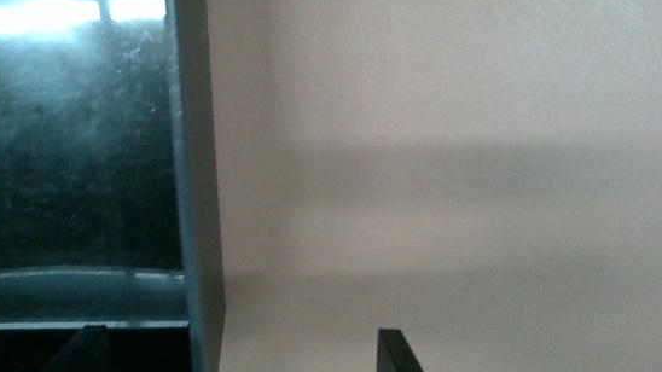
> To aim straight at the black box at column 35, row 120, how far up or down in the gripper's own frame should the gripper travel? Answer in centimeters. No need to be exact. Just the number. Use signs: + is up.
8
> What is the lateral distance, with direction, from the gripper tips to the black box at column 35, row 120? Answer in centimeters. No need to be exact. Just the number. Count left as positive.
11
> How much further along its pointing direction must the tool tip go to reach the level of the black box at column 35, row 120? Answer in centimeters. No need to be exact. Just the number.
8
